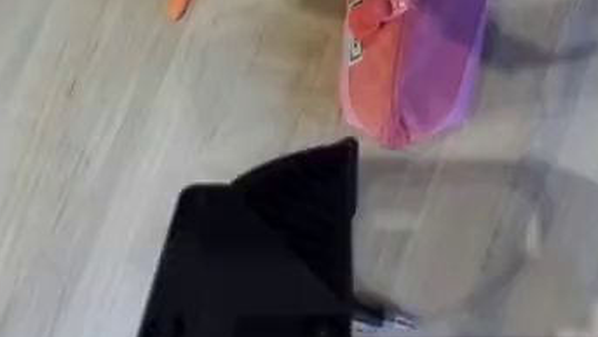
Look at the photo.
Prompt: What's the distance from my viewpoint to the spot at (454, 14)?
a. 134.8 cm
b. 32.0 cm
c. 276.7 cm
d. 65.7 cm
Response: b

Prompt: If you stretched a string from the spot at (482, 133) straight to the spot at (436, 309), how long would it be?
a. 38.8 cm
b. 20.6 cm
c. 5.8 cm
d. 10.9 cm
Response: d

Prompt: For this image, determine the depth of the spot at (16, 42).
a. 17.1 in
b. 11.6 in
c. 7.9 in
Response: a

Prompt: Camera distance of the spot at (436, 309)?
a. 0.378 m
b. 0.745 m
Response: a

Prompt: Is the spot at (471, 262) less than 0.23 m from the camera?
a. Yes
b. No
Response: b

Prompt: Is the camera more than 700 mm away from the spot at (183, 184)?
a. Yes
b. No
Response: b

